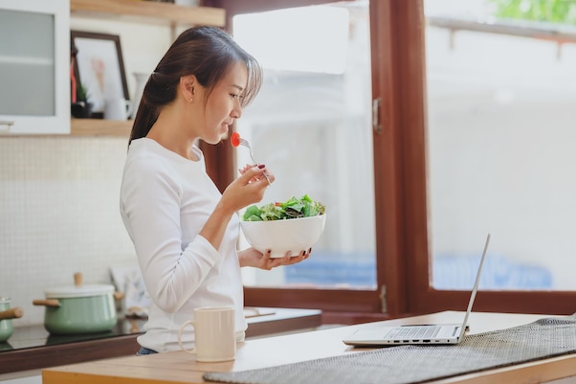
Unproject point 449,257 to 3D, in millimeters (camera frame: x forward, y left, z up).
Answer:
(3569, -610, -246)

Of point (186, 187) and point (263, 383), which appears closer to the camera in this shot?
point (263, 383)

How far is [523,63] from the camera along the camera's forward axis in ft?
11.6

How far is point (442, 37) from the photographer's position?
357cm

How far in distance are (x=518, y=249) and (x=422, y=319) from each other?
3.88 feet

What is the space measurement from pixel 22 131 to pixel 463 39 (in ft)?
5.42

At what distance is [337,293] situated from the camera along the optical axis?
3.67 m

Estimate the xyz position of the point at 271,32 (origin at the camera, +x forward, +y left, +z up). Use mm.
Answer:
(3799, 67, 644)

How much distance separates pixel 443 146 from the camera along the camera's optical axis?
11.7 ft

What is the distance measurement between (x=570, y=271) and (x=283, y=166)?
1.21m

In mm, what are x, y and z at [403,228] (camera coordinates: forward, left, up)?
(3547, -433, -137)

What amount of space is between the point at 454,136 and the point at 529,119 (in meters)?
0.29

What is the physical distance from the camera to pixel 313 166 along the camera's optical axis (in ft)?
12.5

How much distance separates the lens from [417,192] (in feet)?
11.5

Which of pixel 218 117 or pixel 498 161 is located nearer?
pixel 218 117

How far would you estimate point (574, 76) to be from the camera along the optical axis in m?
3.34

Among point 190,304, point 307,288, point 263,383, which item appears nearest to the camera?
point 263,383

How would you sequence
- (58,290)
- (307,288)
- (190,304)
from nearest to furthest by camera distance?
1. (190,304)
2. (58,290)
3. (307,288)

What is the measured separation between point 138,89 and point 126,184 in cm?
152

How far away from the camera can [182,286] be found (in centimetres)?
195

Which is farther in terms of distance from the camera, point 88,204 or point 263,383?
point 88,204

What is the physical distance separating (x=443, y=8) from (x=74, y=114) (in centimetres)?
142

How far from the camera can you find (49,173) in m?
3.50
